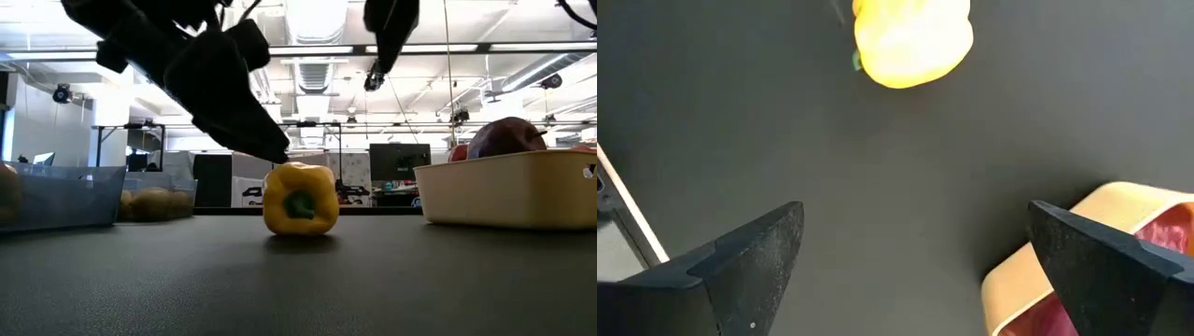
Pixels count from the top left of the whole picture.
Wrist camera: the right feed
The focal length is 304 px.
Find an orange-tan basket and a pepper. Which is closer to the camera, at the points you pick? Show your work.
Orange-tan basket: pixel (1035, 279), depth ≈ 25.0 cm
Pepper: pixel (912, 39), depth ≈ 18.9 cm
Depths: 18.9 < 25.0
Closer: pepper
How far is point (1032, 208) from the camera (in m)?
0.105
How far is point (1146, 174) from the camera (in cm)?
28.8
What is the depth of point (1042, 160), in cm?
28.6
